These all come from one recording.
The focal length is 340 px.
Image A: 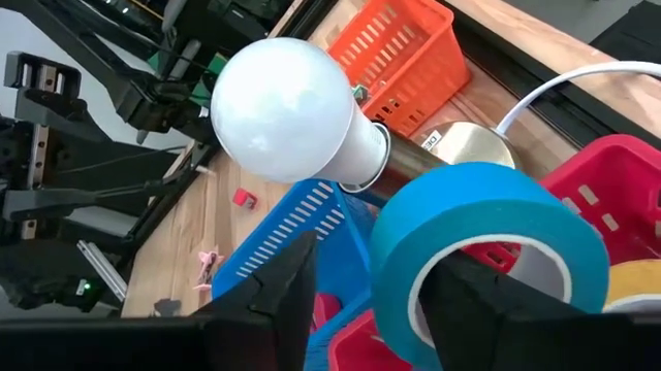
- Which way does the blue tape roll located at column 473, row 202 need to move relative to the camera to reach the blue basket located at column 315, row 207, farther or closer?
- Farther
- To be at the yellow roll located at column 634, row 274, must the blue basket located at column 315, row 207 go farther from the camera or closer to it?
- Closer
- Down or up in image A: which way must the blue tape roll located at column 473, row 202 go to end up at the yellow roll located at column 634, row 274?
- Down
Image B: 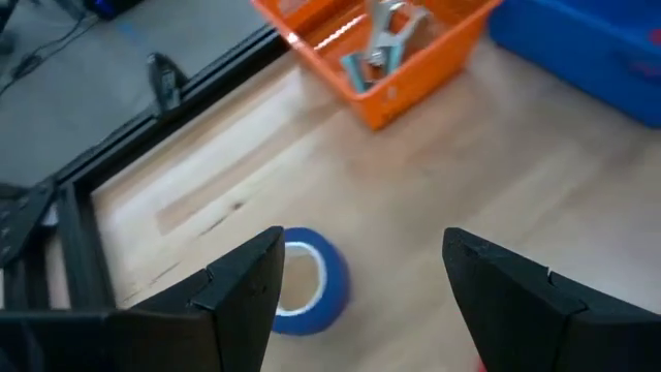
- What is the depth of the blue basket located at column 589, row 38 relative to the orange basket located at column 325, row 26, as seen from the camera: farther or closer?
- Closer
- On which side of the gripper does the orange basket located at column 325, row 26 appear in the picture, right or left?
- Left
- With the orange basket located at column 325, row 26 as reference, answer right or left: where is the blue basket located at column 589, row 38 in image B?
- Right
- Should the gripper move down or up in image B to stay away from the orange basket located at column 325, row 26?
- Down
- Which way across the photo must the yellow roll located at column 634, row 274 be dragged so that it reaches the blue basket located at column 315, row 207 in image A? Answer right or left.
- Left
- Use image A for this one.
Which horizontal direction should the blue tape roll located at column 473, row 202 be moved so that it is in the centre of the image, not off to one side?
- Left
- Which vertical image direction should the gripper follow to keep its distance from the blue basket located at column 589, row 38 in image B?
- Down
